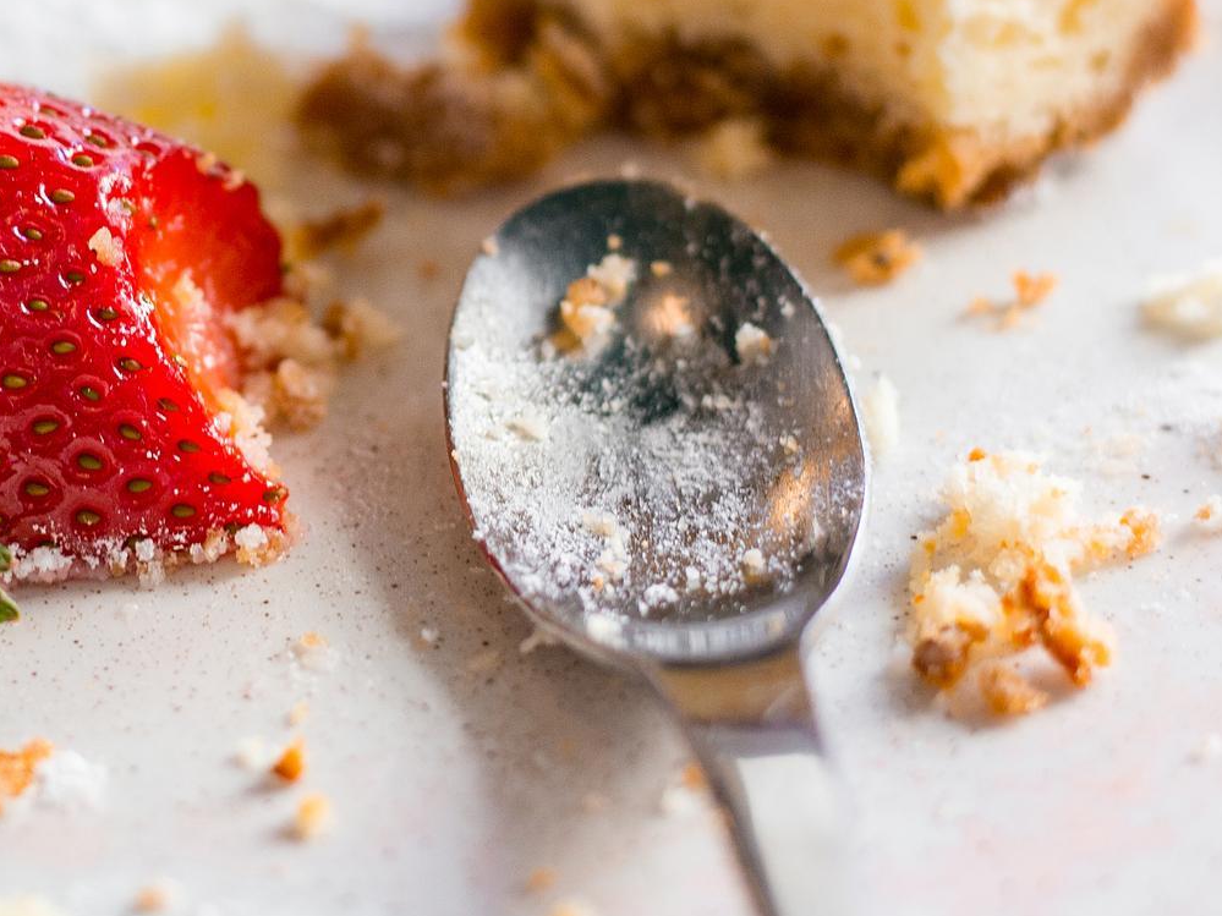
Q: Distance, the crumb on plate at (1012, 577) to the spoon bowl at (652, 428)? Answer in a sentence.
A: It comes to 2.9 cm.
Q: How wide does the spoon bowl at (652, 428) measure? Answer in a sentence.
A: It measures about 2.9 cm.
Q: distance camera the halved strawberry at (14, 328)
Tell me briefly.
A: About 25.3 cm.
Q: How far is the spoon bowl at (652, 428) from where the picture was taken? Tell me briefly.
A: Maybe 26.5 cm.
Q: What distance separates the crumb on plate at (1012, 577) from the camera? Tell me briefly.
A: Close to 25.6 cm.
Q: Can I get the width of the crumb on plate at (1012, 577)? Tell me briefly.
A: Close to 1.7 cm.
